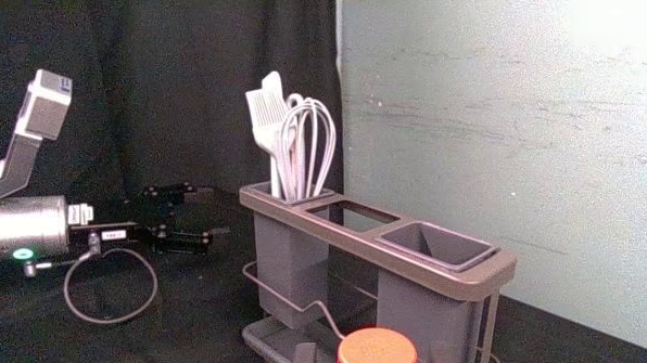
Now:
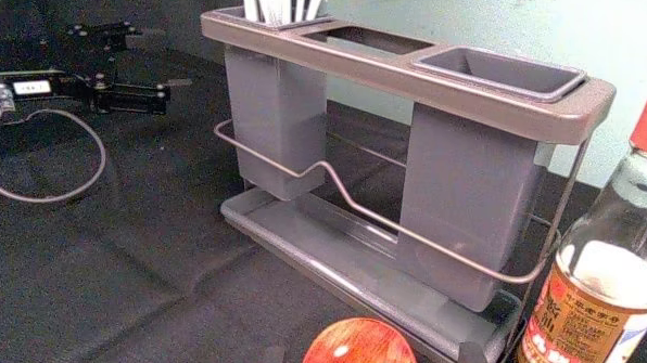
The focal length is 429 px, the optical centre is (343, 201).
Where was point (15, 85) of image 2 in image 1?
[103, 233]
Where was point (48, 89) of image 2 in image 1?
[124, 236]
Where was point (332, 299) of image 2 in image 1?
out of view
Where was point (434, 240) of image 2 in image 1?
out of view
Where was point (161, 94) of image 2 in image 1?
[205, 240]
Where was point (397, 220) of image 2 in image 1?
hidden
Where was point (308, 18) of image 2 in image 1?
[314, 194]
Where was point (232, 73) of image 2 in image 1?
[259, 230]
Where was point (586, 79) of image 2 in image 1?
[497, 251]
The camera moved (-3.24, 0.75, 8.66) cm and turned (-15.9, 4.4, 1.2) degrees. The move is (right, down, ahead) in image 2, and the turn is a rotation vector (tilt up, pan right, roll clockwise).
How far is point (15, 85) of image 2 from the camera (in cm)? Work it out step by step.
Match in image 1: (103, 233)
Lens distortion: small
With the camera's turn undone = (103, 233) rotated by (15.9, -4.4, -1.2) degrees = (52, 117)
Disparity in x = 52 - 15 = 37 px
Pixels from centre = 52 - 343 = -291 px
Depth = (focal length * move right - pixels from centre * move ahead) / disparity = (429 * (-3.24) - (-291) * 8.66) / 37 = (-1389.96 - (-2520.06)) / 37 = 1130.1 / 37 = 30.5 cm
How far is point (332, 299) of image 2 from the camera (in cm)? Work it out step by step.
Match in image 1: out of view, so can't triangulate
Depth: about 29.3 cm
